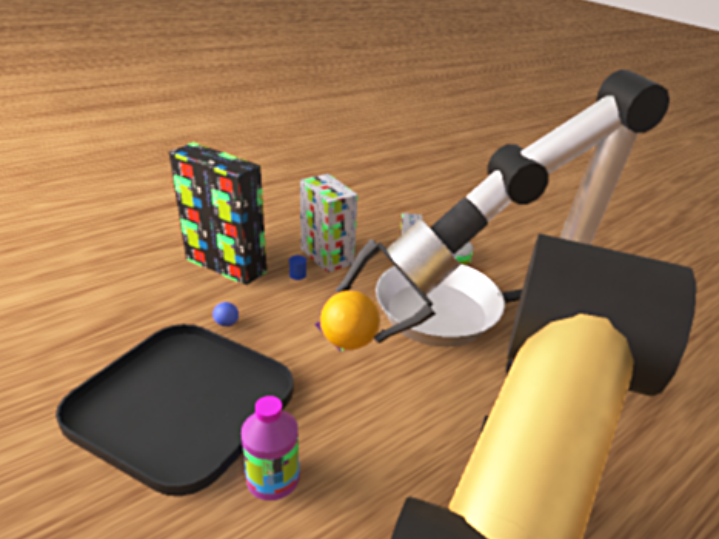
Operator: how far away is the surface at (439, 299) from the camera in this shot
[inches] Number only.
Robot: 42.2
Operator: Find how much deeper the box located at (220, 211) is than the tray located at (173, 407) in this image. [inches] Number only.
Robot: 8.0
Operator: How far does the camera sit from the pan located at (453, 305), in inches? Number only.
Robot: 41.6
Operator: Need the closer of the surface at (240, 518) and the surface at (579, 442) to the camera.
Robot: surface at (579, 442)
Operator: Which is closer: the surface at (293, 285), the bottle located at (271, 450)?
Robot: bottle located at (271, 450)
